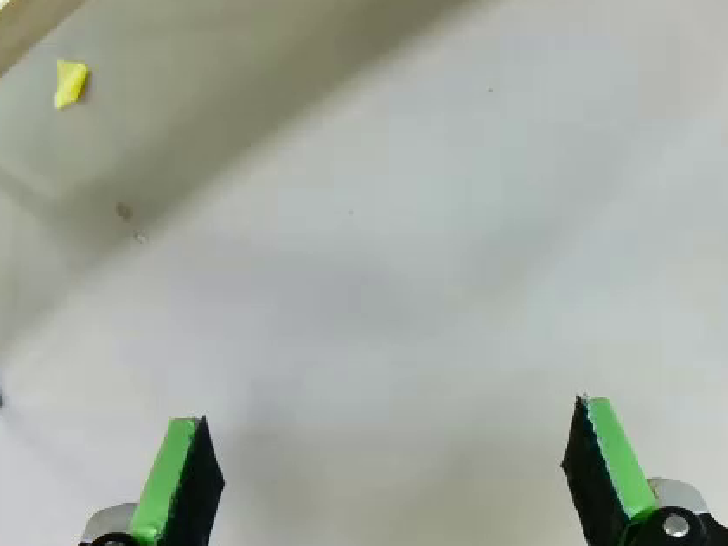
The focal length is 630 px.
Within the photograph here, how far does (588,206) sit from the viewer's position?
0.750 feet

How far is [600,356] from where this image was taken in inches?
8.86

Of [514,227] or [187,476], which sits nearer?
[187,476]

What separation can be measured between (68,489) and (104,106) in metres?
0.17

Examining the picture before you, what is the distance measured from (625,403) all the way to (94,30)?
285 millimetres

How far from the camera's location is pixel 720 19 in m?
0.22

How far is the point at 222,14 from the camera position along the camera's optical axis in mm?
256

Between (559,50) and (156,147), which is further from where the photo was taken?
(156,147)

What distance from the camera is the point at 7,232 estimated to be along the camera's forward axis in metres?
0.27

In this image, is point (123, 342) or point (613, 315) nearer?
point (613, 315)

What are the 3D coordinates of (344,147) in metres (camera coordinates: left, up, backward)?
(0.008, 0.049, -0.244)

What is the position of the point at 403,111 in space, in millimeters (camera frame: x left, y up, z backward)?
(-15, 64, -241)

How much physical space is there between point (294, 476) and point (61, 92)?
202mm

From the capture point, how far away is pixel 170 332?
0.25 m

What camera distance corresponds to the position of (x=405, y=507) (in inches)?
9.16

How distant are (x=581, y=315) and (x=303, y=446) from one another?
0.12 metres

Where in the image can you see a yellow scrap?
(71,85)

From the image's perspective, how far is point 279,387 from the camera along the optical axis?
24.2 cm
